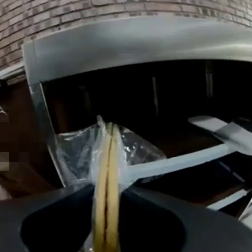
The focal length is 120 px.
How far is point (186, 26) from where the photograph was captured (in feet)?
0.582

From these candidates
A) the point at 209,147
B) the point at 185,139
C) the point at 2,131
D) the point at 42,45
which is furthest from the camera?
the point at 185,139

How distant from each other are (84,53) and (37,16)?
0.668 meters

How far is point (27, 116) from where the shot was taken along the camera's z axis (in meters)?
0.220

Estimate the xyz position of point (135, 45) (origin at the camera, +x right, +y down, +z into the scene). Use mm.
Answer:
(17, -128, 180)

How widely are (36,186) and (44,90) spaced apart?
233mm

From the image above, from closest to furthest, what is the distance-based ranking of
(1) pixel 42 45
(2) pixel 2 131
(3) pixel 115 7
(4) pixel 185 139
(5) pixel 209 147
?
(1) pixel 42 45 → (2) pixel 2 131 → (5) pixel 209 147 → (4) pixel 185 139 → (3) pixel 115 7

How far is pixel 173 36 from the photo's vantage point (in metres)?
0.182

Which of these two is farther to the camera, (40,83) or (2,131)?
(2,131)

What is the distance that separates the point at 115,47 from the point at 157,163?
27.1cm

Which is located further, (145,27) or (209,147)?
(209,147)

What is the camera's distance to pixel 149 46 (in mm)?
183

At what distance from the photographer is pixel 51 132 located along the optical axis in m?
0.209

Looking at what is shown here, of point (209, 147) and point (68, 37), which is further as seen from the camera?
point (209, 147)

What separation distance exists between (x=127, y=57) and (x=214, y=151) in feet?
1.084

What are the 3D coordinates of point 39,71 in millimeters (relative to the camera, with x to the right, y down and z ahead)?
(-147, -94, 172)

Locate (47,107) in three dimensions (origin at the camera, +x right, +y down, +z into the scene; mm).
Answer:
(-142, -33, 198)

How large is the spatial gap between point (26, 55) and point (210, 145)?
1.680ft

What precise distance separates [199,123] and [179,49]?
34.1cm

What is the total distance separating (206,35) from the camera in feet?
0.610

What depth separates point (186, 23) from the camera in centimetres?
17.6

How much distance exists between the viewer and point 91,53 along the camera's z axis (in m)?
0.175

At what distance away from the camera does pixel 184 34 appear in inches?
7.17
